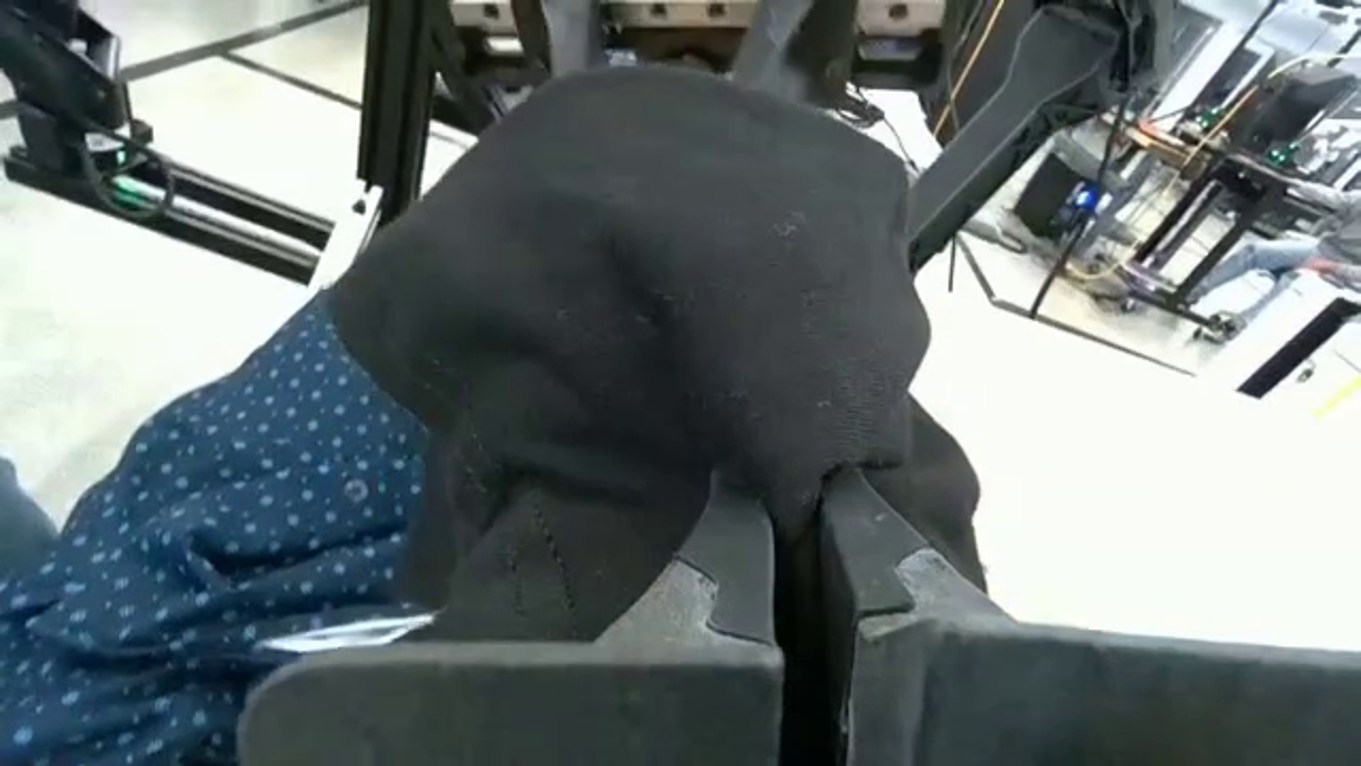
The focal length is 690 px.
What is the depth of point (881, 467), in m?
0.106
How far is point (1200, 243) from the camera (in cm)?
388.2
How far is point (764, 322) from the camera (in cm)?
10.3
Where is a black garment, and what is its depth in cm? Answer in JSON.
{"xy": [630, 309], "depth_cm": 11.0}
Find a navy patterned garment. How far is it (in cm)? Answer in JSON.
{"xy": [228, 545], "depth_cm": 30.5}
